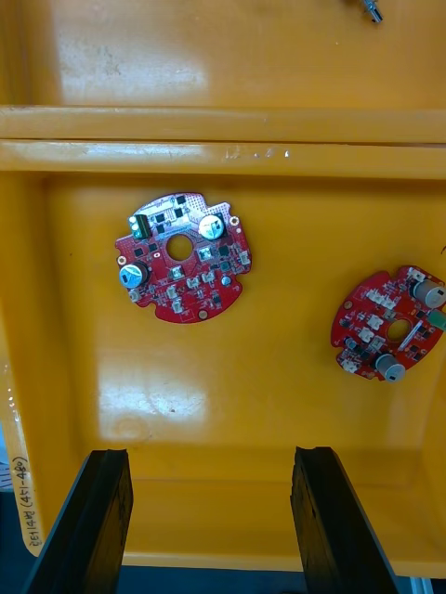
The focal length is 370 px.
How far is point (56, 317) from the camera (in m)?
0.278
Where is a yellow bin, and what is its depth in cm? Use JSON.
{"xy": [330, 149], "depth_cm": 18.0}
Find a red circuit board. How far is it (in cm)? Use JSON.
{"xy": [381, 300], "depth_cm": 25.6}
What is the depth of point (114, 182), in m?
0.251
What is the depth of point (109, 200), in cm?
25.5
